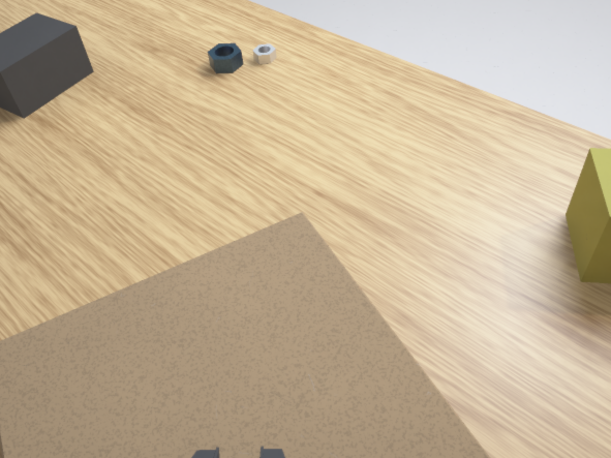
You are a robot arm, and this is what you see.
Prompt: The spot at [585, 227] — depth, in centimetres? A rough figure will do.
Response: 24

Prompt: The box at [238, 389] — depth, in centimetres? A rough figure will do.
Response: 18

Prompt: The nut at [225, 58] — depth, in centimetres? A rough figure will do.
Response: 37

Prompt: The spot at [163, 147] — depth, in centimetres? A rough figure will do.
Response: 33

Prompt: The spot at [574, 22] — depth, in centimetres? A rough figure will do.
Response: 160

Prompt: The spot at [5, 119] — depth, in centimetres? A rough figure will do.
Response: 36

